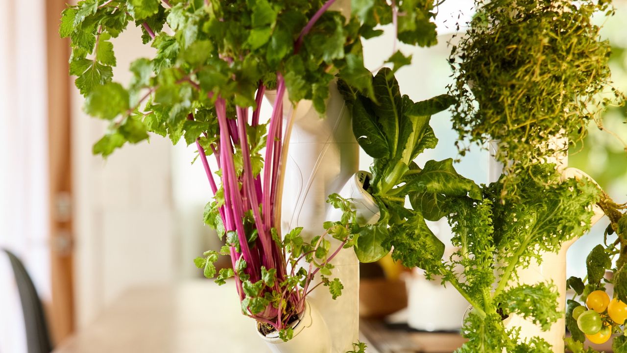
[request] Distance of the pink plant stem near (233, 189) from the lens, in inches?
[reply] 32.5 inches from the camera.
